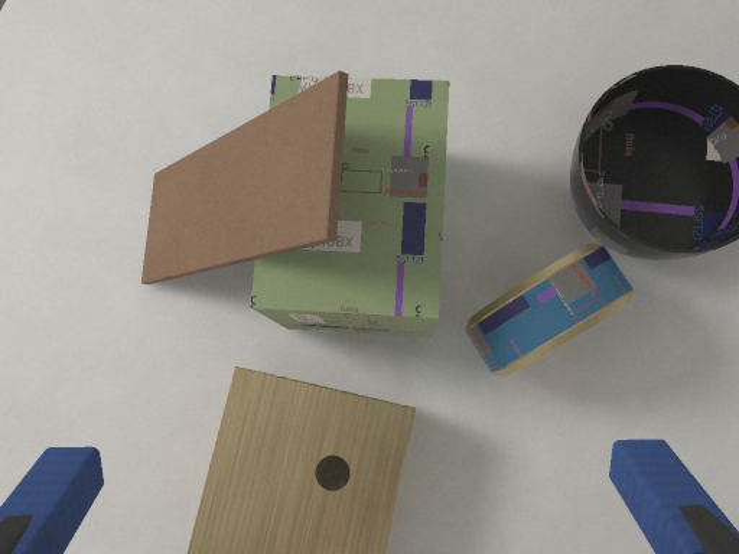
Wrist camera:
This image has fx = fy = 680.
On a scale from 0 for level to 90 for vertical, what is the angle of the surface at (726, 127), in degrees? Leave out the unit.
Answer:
81
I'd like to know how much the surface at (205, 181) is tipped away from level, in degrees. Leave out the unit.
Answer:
48
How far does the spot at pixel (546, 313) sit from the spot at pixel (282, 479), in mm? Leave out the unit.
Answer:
156
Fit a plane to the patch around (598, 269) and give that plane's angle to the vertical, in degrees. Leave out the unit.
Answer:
54
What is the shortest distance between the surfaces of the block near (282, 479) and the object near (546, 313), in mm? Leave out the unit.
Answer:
44
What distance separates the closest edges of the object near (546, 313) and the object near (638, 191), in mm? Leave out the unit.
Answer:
11
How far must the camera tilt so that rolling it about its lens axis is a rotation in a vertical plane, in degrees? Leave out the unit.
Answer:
79
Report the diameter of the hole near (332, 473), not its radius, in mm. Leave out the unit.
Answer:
18
